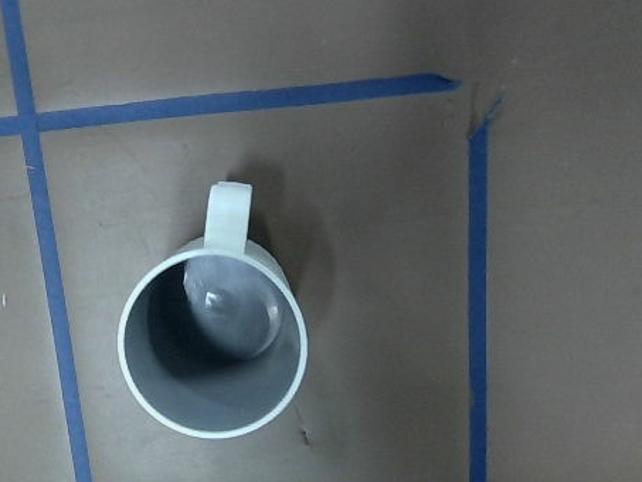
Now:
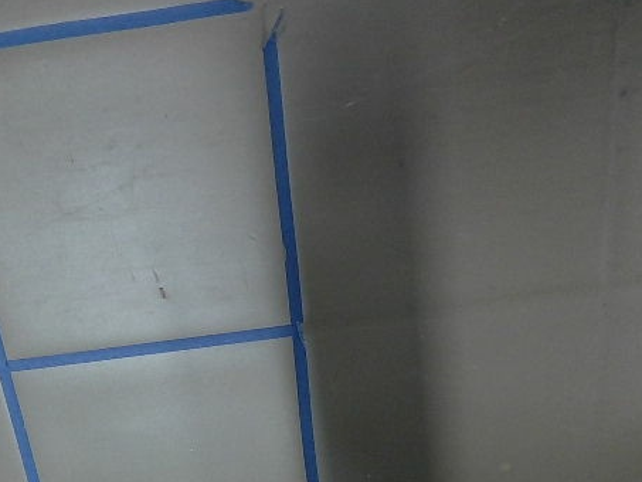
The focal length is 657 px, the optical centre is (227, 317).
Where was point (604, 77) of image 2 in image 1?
out of view
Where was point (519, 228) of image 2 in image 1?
out of view
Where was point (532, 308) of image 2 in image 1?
out of view
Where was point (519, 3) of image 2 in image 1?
out of view
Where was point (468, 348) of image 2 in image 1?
out of view
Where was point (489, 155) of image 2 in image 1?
out of view
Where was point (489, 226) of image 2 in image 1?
out of view
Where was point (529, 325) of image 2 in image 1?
out of view
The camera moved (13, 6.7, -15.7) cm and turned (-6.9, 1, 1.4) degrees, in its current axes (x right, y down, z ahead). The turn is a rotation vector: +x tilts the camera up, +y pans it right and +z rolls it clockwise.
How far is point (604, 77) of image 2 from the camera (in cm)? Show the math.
Match in image 1: out of view, so can't triangulate
Estimated depth ~ 45.9 cm
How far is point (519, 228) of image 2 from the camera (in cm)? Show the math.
Match in image 1: out of view, so can't triangulate
Estimated depth ~ 49.5 cm
